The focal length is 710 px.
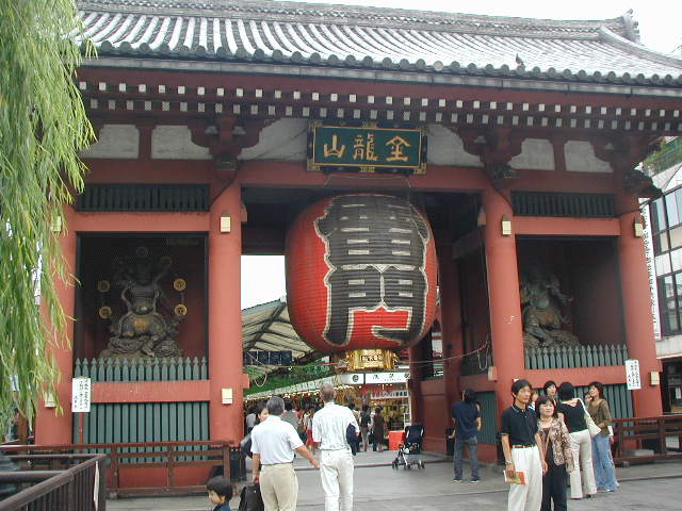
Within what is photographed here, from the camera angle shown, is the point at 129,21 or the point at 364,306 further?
the point at 129,21

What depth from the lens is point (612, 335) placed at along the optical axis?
1235cm

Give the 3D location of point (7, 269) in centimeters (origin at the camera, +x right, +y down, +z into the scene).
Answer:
(-208, 9, 441)

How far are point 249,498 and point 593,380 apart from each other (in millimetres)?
6953

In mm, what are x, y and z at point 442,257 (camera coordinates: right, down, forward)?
(2091, 33, 14523)

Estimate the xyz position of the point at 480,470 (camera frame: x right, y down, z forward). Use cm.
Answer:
(227, 351, 1155)

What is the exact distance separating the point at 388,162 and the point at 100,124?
4403mm

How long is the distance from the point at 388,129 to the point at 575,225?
12.1 ft

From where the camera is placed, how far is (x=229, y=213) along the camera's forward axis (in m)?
10.6

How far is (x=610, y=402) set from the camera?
11.5 meters

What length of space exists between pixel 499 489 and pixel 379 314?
2.93 m

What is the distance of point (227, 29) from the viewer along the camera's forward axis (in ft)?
46.2

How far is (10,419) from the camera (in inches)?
184

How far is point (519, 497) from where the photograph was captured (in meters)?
6.26

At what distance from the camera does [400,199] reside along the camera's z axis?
11.4 metres

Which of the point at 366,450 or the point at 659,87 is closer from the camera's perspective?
the point at 659,87

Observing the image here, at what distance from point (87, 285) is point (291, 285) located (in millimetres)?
3412

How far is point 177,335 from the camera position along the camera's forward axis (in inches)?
474

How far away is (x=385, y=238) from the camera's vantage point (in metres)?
10.8

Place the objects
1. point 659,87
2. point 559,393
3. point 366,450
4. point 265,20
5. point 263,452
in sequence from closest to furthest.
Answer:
1. point 263,452
2. point 559,393
3. point 659,87
4. point 265,20
5. point 366,450

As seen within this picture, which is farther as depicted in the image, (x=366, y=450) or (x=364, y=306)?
(x=366, y=450)

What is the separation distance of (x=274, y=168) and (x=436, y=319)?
22.6ft

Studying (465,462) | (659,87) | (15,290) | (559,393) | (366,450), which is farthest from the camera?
(366,450)
